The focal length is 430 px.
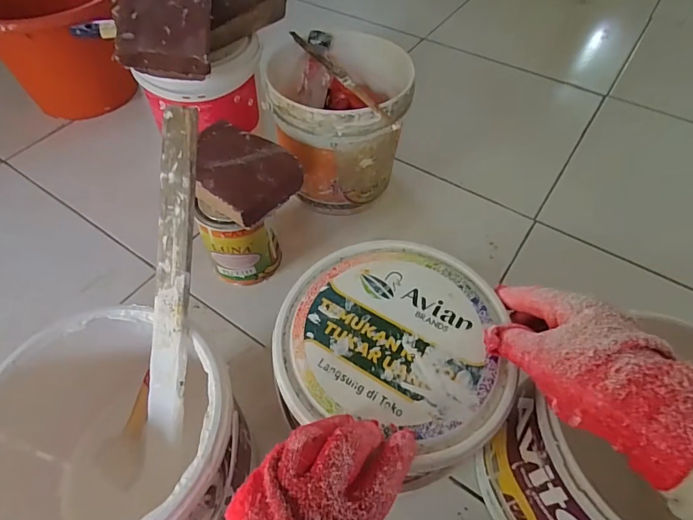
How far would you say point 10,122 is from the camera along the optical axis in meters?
1.155

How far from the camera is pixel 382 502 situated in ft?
0.745

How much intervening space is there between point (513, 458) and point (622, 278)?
0.469m

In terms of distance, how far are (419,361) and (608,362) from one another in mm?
114

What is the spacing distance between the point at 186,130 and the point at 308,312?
0.516 ft

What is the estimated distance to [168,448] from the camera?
34.2 centimetres

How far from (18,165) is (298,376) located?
29.72 inches

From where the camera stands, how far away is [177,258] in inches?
12.06

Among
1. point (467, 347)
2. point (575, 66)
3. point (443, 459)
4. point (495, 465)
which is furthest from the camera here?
point (575, 66)

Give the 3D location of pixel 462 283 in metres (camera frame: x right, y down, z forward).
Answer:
(0.091, 0.019, 0.344)

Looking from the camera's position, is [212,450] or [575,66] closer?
[212,450]

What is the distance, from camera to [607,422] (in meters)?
0.236

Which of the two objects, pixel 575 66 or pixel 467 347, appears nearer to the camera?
pixel 467 347

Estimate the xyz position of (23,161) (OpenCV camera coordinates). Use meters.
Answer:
(-0.593, -0.180, 0.749)

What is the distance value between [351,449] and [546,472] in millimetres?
181

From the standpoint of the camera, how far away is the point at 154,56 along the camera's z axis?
0.455m

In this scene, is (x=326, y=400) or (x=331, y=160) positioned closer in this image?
(x=326, y=400)

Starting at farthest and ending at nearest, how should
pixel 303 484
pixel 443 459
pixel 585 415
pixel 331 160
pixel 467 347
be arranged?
pixel 331 160
pixel 467 347
pixel 443 459
pixel 585 415
pixel 303 484

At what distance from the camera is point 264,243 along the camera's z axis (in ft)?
1.763

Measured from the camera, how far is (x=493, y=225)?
2.226ft

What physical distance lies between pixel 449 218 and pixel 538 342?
441 mm

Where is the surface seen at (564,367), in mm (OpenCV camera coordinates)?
(125, 62, 254)

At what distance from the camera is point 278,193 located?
1.546ft
